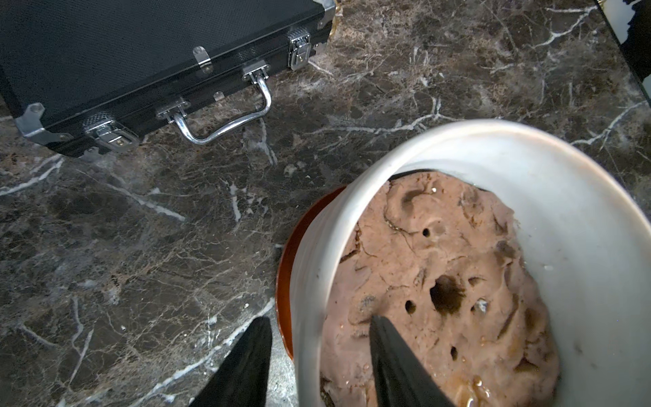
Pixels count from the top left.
Comparing the lumpy brown mound @ <440, 282> and the flat black case @ <140, 52>, the more distant object is the flat black case.
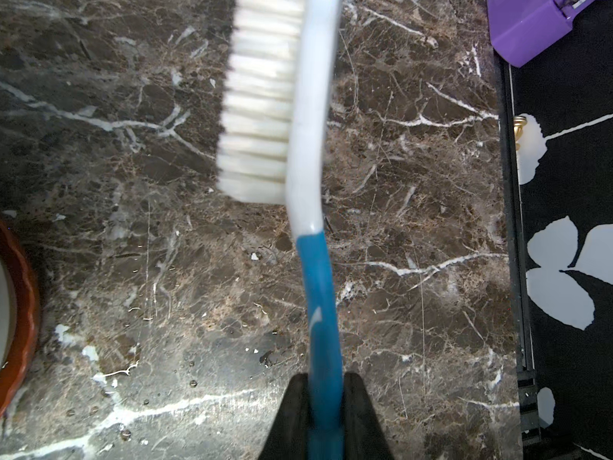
Comparing the purple holder @ <528, 28> and pixel <190, 300>, the more distant object is the purple holder @ <528, 28>.
